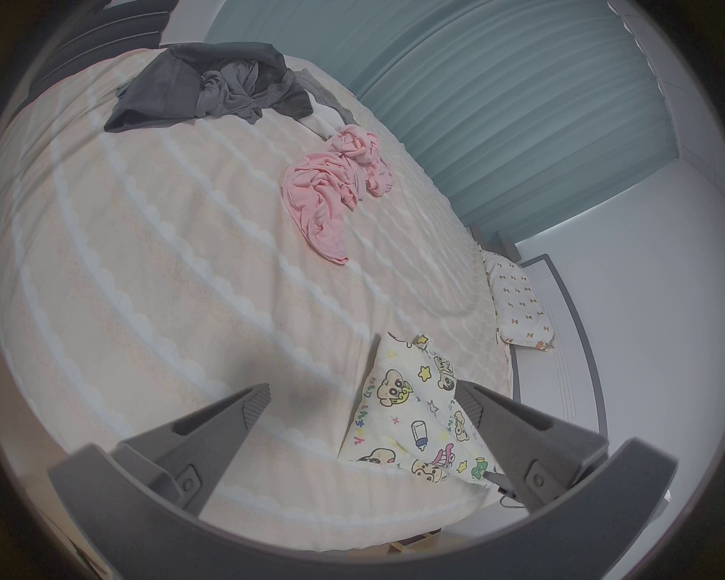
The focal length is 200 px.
[INFO] camera proximity pixel (514, 168) vs pixel (525, 216): pixel (514, 168)
[INFO] pixel (440, 162) observed depth (millimeters): 1174
[INFO] pixel (421, 163) distance to camera (millimeters): 1218
[INFO] farther one between pixel (488, 418) and pixel (346, 205): pixel (346, 205)
[INFO] measured depth of pixel (531, 232) (millimeters): 1328
[INFO] 3D dist pixel (525, 216) to pixel (488, 418) (millimeters): 1916
[INFO] distance from pixel (346, 205) to pixel (421, 163) (millimeters): 1233
